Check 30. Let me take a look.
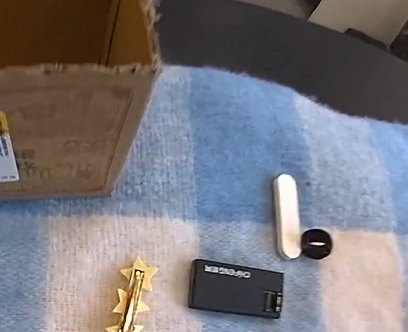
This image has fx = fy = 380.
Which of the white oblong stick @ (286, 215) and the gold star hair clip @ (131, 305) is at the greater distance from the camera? the white oblong stick
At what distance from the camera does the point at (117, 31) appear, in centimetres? approx. 19.9 cm
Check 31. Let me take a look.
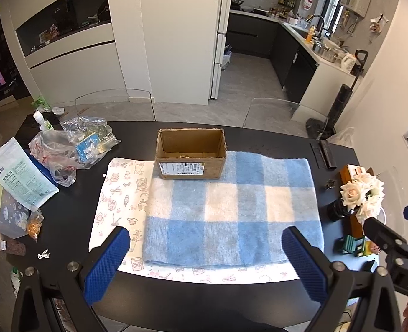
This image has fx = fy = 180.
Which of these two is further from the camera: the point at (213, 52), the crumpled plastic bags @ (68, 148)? the point at (213, 52)
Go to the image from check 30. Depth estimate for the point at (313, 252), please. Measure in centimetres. approx. 26.1 cm
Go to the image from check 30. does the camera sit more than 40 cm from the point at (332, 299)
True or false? false
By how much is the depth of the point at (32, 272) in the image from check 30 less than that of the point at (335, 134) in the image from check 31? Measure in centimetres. 122.7 cm
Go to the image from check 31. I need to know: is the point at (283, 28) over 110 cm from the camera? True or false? true
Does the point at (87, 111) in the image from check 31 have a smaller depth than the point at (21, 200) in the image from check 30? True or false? false
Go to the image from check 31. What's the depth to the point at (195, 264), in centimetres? approx. 43.9 cm
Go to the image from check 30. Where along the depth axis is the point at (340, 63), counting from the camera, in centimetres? approx. 42.2 cm
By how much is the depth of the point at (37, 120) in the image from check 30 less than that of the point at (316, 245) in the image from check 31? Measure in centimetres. 32.5 cm
